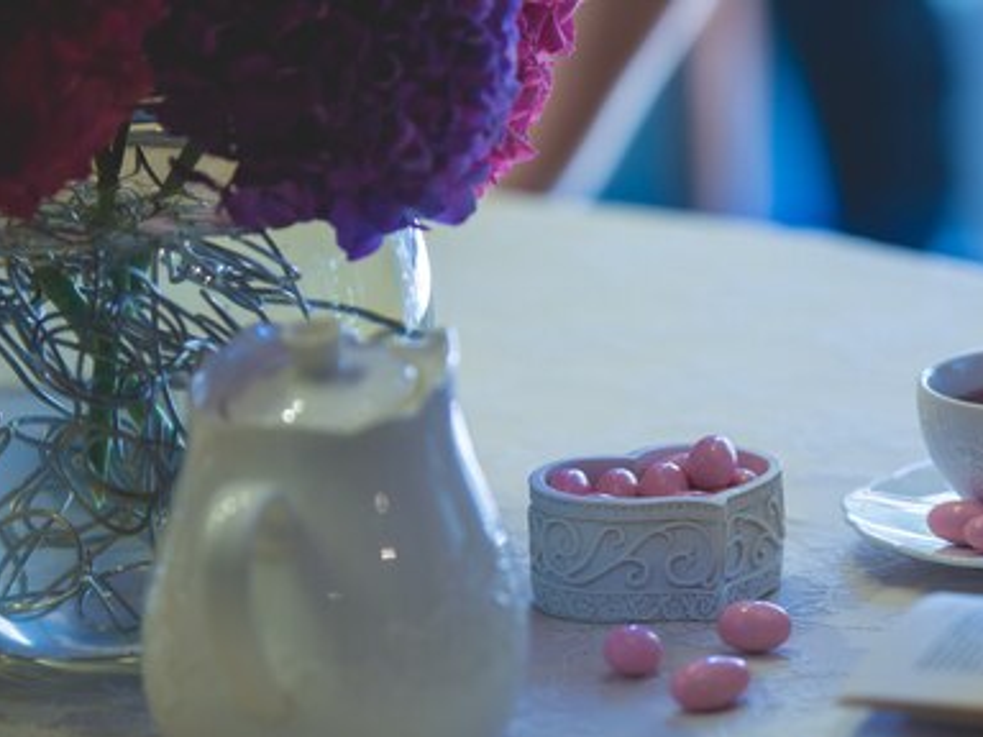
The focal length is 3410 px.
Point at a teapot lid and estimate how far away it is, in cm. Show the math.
Location: (313, 380)
Opposite edges: (211, 377), (431, 382)
Size in pixels = sqrt((431 - 211)**2 + (382 - 377)**2) = 220 px
True size ~ 6.4 cm
Distance = focal length * true size / size in pixels = 3410 * 6.4 / 220 = 99.2 cm
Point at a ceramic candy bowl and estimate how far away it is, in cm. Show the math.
Location: (654, 543)
Opposite edges: (531, 554), (784, 533)
Size in pixels = sqrt((784 - 531)**2 + (554 - 533)**2) = 254 px
True size ~ 8.6 cm
Distance = focal length * true size / size in pixels = 3410 * 8.6 / 254 = 115.5 cm
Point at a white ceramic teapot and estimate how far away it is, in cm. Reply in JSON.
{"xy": [328, 582], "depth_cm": 97.2}
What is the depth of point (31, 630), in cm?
113.6
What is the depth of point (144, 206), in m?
1.097
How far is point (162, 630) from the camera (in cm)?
99.1
